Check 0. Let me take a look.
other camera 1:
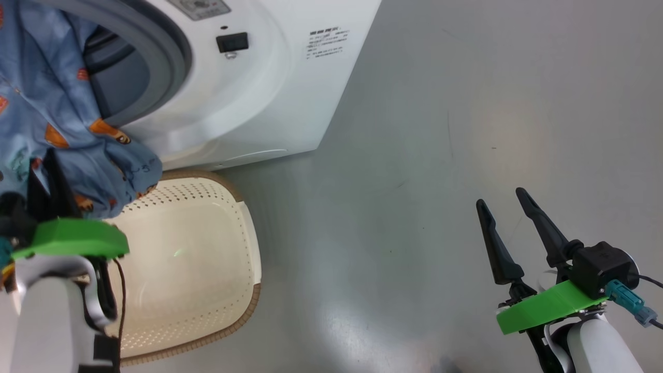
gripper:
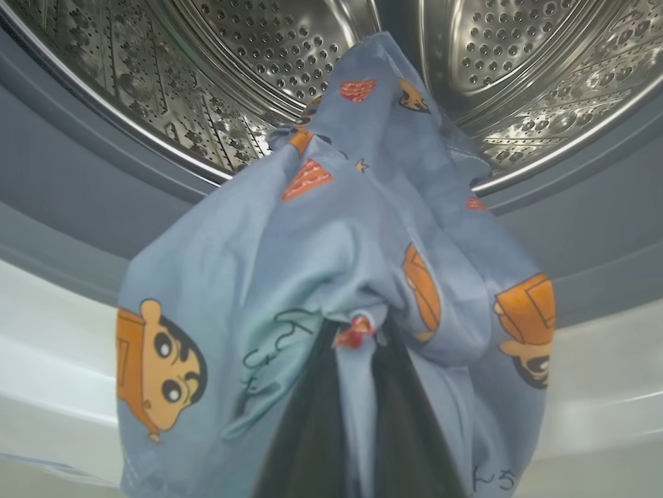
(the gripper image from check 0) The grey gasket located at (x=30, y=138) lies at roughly 13.4 centimeters from the camera.
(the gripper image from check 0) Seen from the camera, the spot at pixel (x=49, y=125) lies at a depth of 14.1 centimeters.
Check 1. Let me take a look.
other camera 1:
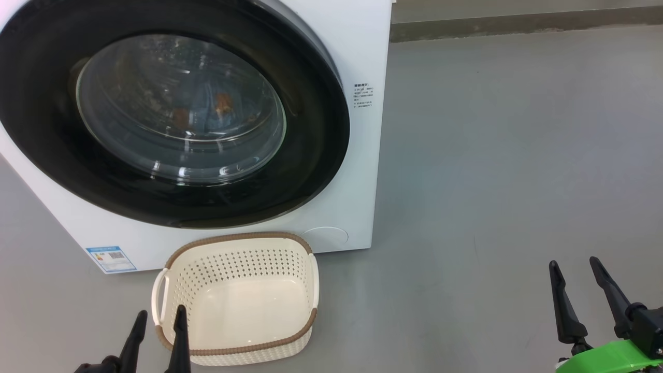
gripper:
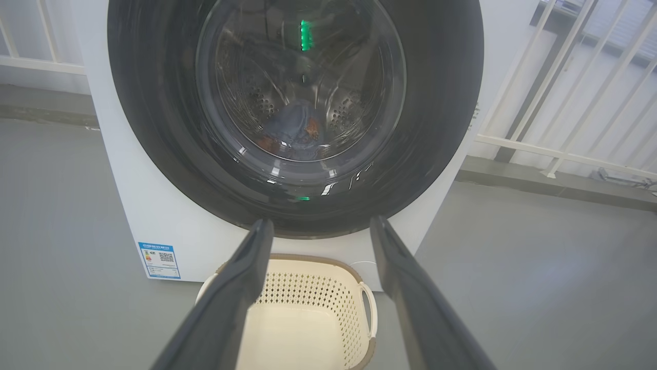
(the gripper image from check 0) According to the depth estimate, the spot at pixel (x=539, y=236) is 13.9 centimeters from the camera.
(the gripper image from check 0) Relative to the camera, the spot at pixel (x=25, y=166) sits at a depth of 13.0 centimeters.
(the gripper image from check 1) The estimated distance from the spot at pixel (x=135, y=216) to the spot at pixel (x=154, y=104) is 23.9 centimeters.
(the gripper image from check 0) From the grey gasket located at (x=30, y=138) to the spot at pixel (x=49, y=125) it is 1.1 centimeters.
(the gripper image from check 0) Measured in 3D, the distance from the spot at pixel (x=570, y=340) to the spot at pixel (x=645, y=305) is 3.1 centimeters.
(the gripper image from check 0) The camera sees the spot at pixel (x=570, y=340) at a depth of 12.8 centimeters.
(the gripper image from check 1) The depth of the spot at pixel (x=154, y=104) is 33.0 centimeters.
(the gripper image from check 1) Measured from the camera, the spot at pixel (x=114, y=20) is 26.2 centimeters away.
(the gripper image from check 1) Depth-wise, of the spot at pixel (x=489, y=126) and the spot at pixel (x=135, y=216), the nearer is the spot at pixel (x=135, y=216).
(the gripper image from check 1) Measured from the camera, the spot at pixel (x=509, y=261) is 86.6 centimeters away.
